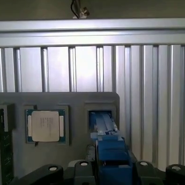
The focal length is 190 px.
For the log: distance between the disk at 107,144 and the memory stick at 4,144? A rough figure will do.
19 cm
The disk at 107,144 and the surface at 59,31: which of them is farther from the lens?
the surface at 59,31
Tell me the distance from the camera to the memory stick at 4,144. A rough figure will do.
25 cm
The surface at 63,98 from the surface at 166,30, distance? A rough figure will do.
18 cm
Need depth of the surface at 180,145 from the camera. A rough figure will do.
27 cm
